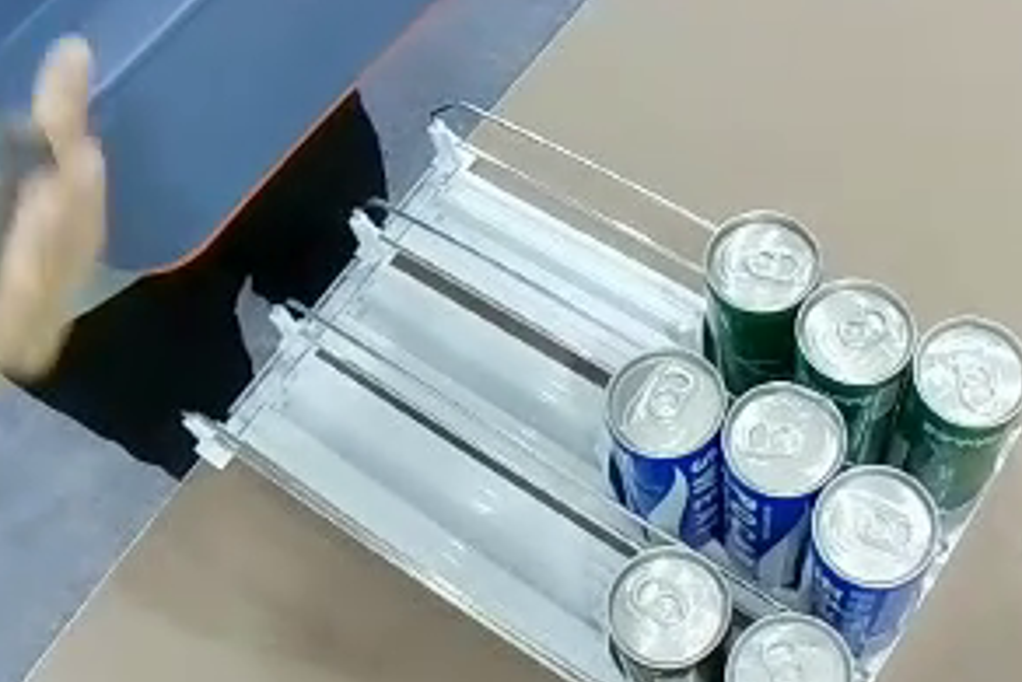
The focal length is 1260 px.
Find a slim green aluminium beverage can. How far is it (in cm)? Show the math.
Pixel: (761, 271)
Opposite edges: (708, 302), (803, 302)
Apparent size = 803 - 708 = 95 px
True size ≈ 4.1 cm
Distance from the camera = focal length * true size / apparent size = 1260 * 4.1 / 95 = 54.4 cm
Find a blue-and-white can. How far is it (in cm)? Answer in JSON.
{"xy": [876, 526], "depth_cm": 48.9}
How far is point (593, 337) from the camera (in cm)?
69.5
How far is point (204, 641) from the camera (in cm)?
66.5
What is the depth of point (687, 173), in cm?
73.7
